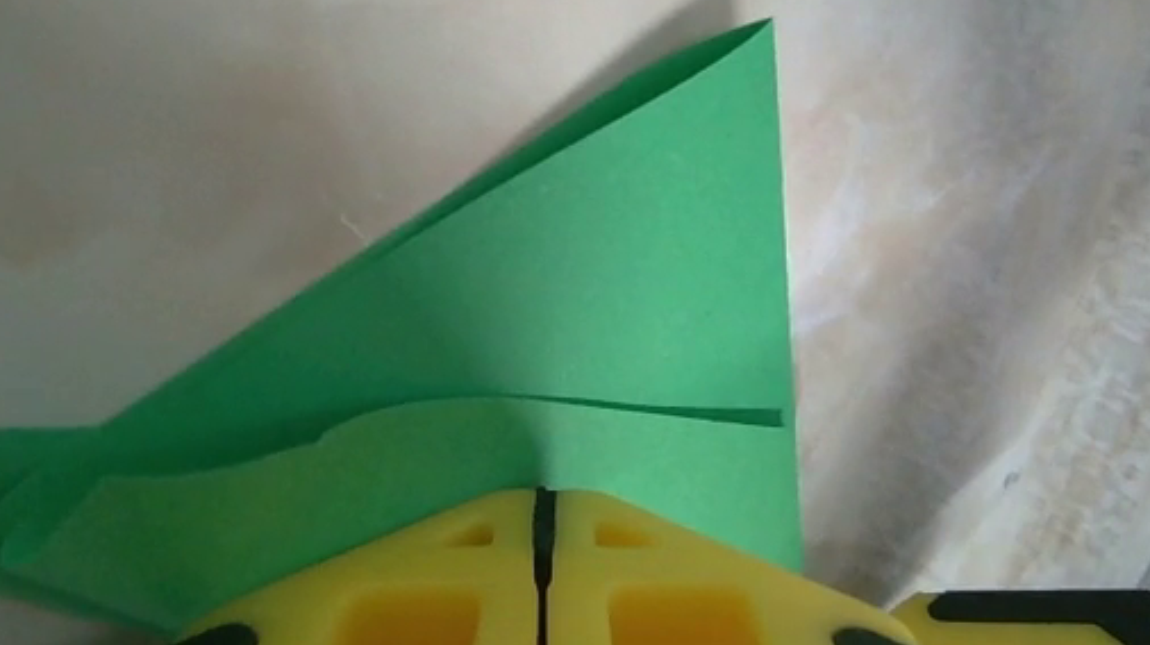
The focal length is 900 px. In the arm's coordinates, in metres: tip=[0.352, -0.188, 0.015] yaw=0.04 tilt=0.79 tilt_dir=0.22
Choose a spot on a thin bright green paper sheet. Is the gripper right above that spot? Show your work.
Thin bright green paper sheet: at (587, 296)
Where the gripper would land: (527, 523)
Error right in the picture ≈ 0.007 m
Error up in the picture ≈ 0.025 m
Picture right, in the arm's axes = (cos(yaw), sin(yaw)) = (cos(0.04), sin(0.04)) = (0.999, 0.040)
Picture up, in the arm's axes = (-sin(yaw), cos(yaw)) = (-0.040, 0.999)
Move = error right × picture right + error up × picture up = 0.007 × (0.999, 0.040) + 0.025 × (-0.040, 0.999) = (0.006, 0.025) m
Target = tip + move = (0.352, -0.188) + (0.006, 0.025) = (0.358, -0.163) m
Distance to move = √(0.006² + 0.025²) = 0.026 m
Lined up (within 0.02 m)? 0.026 ≥ 0.02, so no
